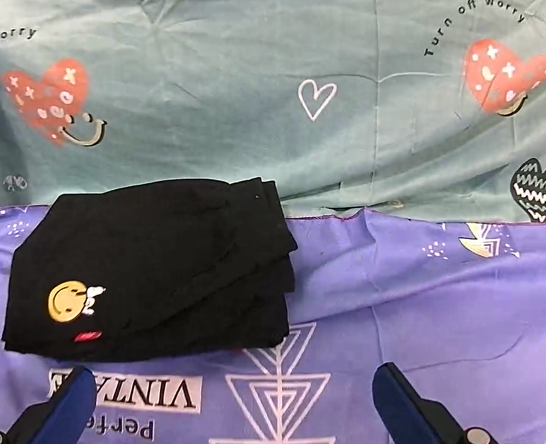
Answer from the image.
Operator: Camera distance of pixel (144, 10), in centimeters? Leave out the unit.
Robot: 30.2
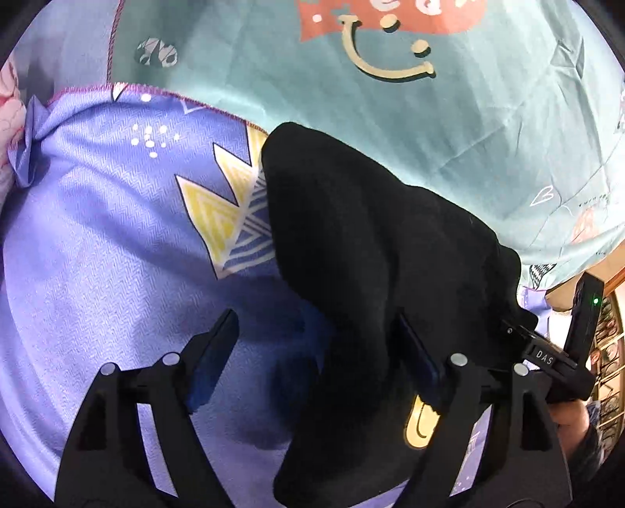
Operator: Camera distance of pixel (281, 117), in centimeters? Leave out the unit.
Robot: 21.6
